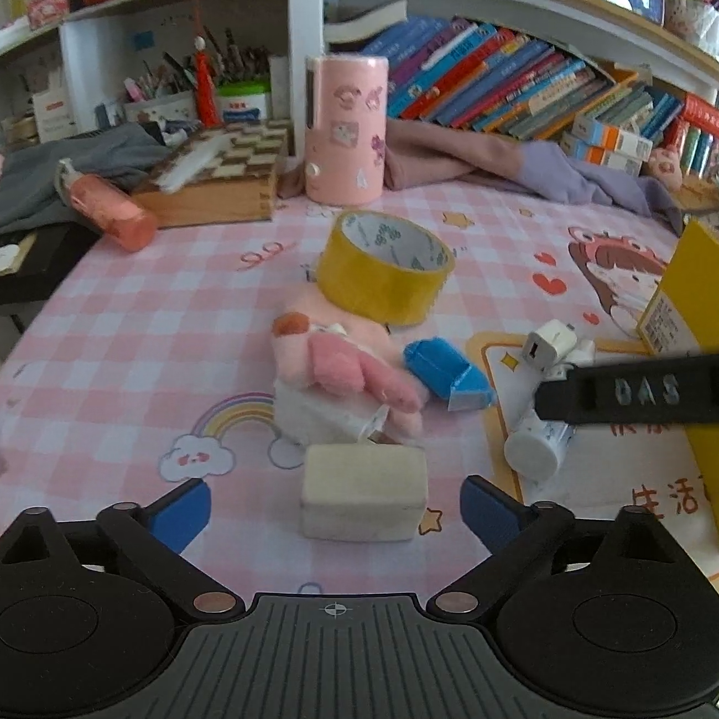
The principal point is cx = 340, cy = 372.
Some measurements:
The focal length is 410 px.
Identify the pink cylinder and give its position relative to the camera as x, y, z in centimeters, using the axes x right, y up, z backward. 0.8, 26.4, -30.1
